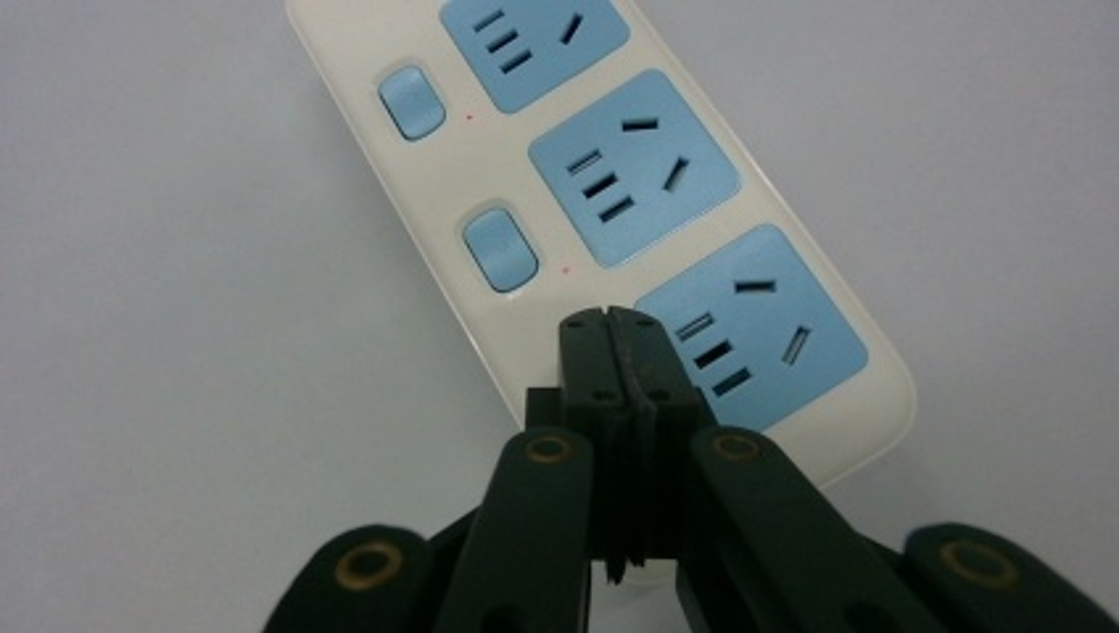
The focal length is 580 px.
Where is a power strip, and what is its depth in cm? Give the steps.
Position in the image: (584, 196)
Edges: (459, 321), (724, 124)
Apparent span = √((724 - 459)² + (321 - 124)²) = 330 px
Physical span ≈ 6.9 cm
Distance from the camera = focal length · physical span / apparent span = 580 · 6.9 / 330 = 12.1 cm
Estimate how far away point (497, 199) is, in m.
0.124
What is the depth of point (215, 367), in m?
0.159
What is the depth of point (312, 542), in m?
0.147
